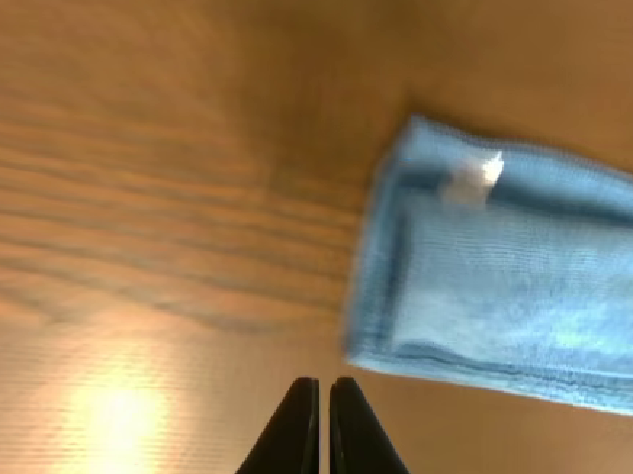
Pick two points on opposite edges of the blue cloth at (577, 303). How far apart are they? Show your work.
Actual size ≈ 13.0 cm
Edge pixels: (561, 400), (602, 167)
Size in the image = √((602 − 561)² + (400 − 167)²) = 237 px
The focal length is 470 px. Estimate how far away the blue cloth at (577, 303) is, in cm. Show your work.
Depth = focal length × actual size / size in the image = 470 × 13.0 / 237 = 25.8 cm
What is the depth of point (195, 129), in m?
0.215
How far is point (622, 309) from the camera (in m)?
0.260
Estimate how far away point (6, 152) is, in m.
0.202
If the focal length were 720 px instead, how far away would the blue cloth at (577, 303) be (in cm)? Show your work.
Depth = focal length × actual size / size in the image = 720 × 13.0 / 237 = 39.5 cm
